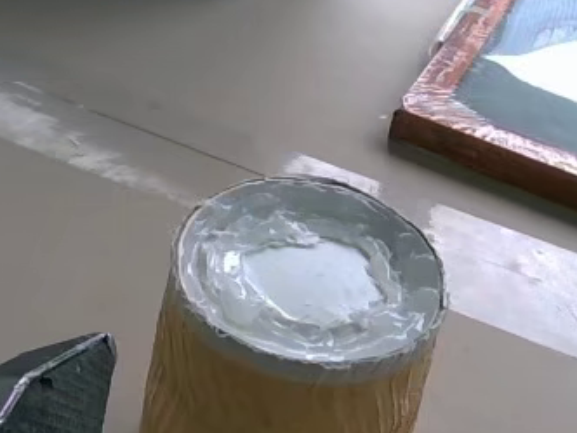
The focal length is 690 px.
The z-distance from the camera to pixel <484, 240> is 27.6 cm.
The distance from the camera to pixel <513, 322> comes out to 24.0 cm.
The range from the camera to pixel <419, 195> is 29.4 cm.
Weighing pixel <152, 127> against pixel <402, 11> for camera distance, the nearer is pixel <152, 127>.
Of pixel <511, 0> and pixel <327, 426>, the one in front from the camera's view is pixel <327, 426>.
Between pixel <513, 322> and pixel <511, 0>, the distance is 28.7 cm.
